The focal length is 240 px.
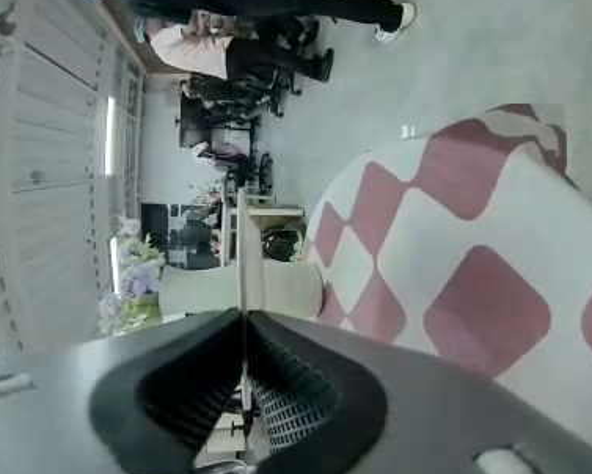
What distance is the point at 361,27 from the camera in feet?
3.688

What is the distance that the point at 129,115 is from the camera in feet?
11.416

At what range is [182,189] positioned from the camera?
14.734 feet

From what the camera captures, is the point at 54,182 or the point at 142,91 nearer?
the point at 54,182

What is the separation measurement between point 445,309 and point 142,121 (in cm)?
554.3

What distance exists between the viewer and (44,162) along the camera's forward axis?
1.644 metres

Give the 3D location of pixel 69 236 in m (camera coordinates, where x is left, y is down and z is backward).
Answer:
(2.988, 0.107, -2.317)

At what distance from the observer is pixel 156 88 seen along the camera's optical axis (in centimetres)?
378.9

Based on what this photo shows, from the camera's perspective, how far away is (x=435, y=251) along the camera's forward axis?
6.66 inches

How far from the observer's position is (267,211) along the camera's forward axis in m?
2.090

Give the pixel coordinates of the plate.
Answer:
[241, 248]

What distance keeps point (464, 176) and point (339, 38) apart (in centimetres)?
184.1

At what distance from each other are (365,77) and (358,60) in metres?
0.149

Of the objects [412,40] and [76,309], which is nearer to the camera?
[412,40]

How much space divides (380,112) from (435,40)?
0.458 meters

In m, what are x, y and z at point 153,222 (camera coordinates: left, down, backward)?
(2.988, -0.246, -4.408)

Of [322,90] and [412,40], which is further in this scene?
[322,90]

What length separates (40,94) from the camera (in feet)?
4.296
